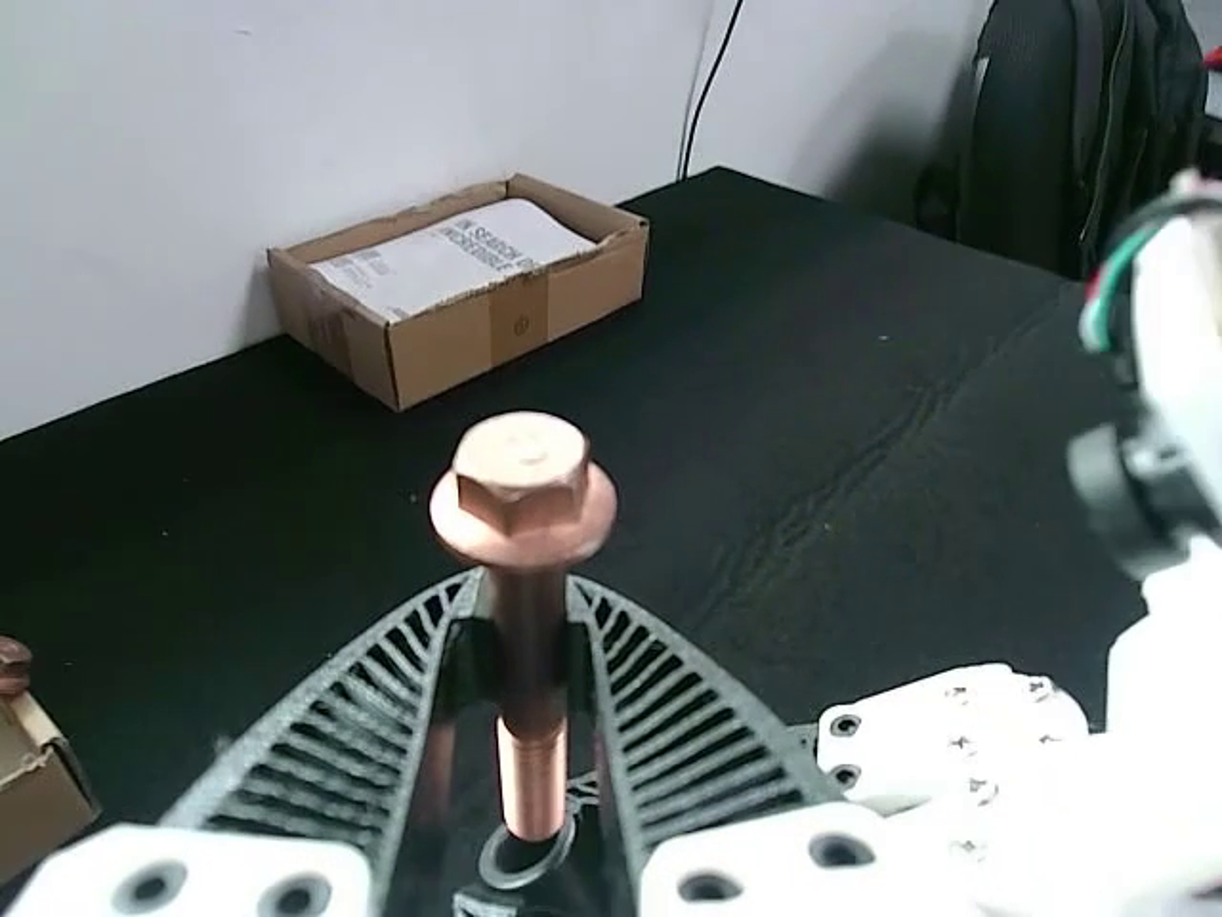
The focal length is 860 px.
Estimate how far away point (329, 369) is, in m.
0.456
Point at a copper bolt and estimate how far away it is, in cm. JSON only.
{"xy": [524, 505], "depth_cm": 9.4}
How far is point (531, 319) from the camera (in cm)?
46.6
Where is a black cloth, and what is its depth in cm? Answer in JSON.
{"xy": [829, 415], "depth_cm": 44.6}
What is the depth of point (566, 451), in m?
0.098
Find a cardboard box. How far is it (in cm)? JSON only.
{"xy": [405, 362], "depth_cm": 41.3}
